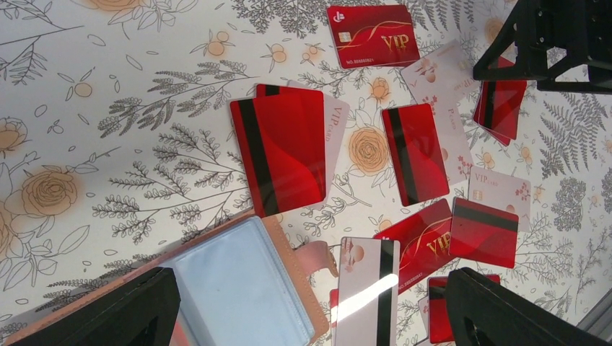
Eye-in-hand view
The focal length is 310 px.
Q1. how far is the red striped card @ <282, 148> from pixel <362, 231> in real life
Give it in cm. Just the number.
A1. 9.3

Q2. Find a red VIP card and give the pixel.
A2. <372, 34>

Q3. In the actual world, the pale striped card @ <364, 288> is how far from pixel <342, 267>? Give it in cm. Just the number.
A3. 2.6

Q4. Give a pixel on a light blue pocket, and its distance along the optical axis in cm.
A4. <238, 288>, 20.2 cm

